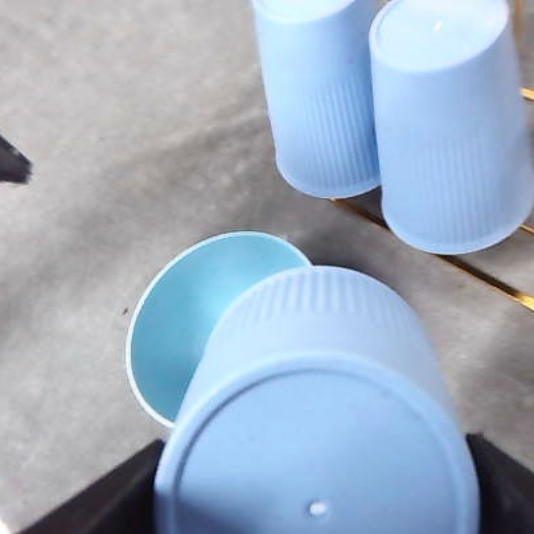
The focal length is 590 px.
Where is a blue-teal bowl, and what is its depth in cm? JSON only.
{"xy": [192, 325], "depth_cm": 36.9}
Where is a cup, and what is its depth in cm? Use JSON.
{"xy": [319, 464], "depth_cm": 9.8}
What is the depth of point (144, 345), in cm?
34.5
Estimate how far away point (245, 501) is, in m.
0.10
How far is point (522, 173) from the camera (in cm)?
28.8
